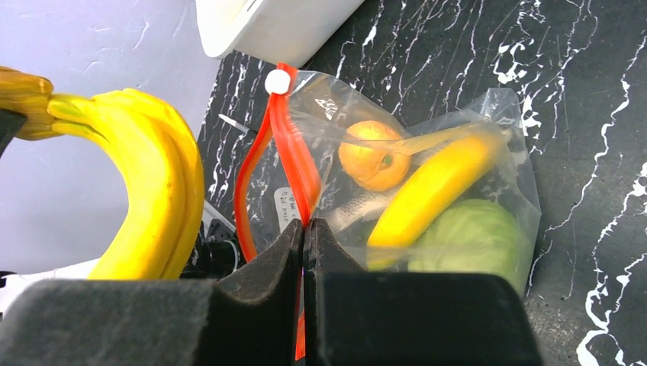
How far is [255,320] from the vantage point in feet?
0.165

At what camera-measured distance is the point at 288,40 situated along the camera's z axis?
1.468 feet

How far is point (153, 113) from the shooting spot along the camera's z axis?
19.5 centimetres

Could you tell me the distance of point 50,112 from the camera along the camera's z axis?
18.4 centimetres

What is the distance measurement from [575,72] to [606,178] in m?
0.095

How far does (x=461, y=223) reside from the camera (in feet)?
0.782

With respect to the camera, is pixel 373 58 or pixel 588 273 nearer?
pixel 588 273

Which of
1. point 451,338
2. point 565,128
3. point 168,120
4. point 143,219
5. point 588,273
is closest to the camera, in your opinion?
point 451,338

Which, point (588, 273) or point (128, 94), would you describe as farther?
point (588, 273)

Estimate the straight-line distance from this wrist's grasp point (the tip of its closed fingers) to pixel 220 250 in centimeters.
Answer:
42.4

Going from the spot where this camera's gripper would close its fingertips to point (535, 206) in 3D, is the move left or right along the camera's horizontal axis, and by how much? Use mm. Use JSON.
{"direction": "right", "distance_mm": 194}

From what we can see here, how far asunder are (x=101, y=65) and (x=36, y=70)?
0.309ft

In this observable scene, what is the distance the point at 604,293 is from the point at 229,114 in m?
0.611

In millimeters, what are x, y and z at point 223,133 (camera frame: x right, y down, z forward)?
(-201, -105, 659)

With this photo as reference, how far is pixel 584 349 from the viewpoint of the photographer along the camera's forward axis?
10.17 inches

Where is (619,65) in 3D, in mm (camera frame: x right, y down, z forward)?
(239, -98, 265)

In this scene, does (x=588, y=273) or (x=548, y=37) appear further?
(x=548, y=37)

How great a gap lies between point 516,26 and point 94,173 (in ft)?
2.457

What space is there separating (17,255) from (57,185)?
0.504ft

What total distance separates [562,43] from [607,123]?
83 mm

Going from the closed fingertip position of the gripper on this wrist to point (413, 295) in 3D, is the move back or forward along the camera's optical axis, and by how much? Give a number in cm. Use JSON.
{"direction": "back", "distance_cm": 11.5}

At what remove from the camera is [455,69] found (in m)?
0.356

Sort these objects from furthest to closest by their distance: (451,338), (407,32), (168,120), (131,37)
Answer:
(131,37) → (407,32) → (168,120) → (451,338)

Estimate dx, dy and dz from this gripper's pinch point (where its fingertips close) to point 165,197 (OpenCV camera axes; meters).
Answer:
(-0.075, -0.011, 0.025)

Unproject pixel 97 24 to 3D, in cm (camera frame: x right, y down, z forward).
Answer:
(-40.0, -28.7, 57.7)

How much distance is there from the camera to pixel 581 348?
26.0 cm

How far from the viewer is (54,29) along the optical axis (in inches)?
21.39
